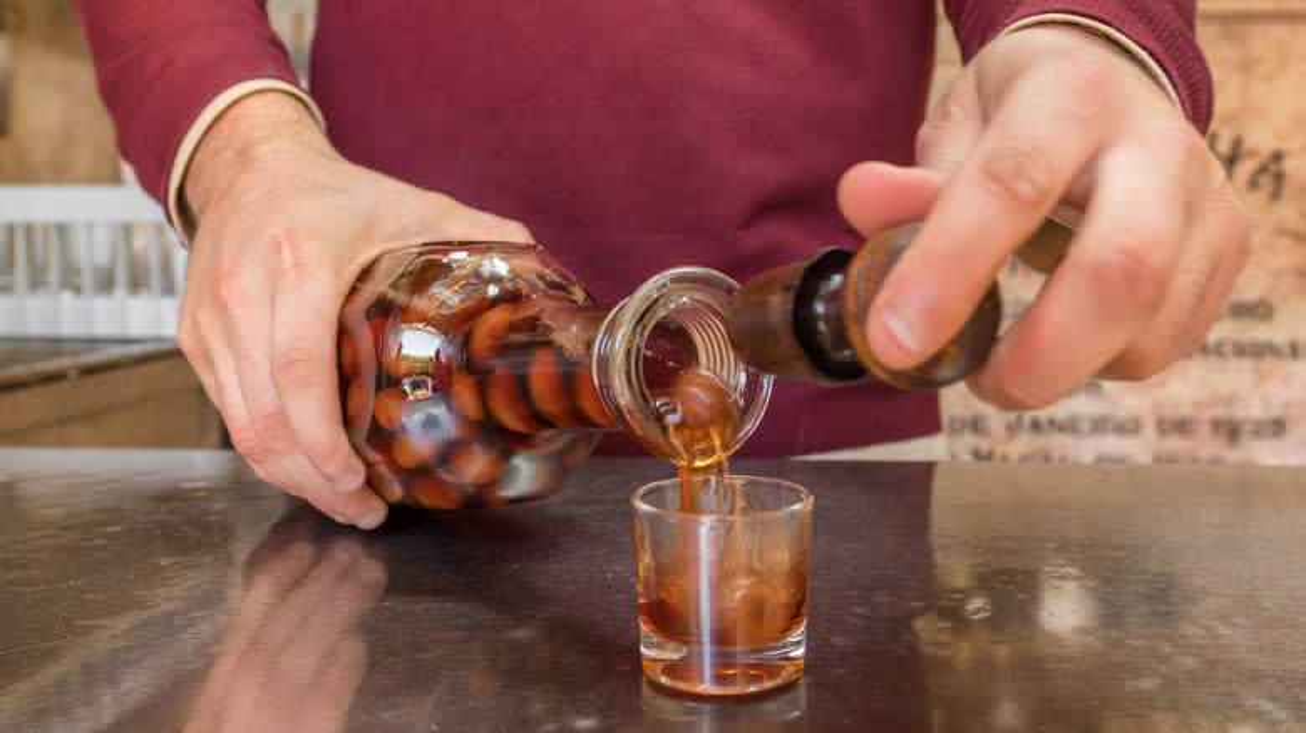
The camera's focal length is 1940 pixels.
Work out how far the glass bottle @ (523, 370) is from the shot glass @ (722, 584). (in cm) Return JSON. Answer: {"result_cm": 12}
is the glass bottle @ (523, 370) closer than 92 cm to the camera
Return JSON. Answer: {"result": true}
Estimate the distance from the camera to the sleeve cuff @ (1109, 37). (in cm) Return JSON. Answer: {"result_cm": 61}
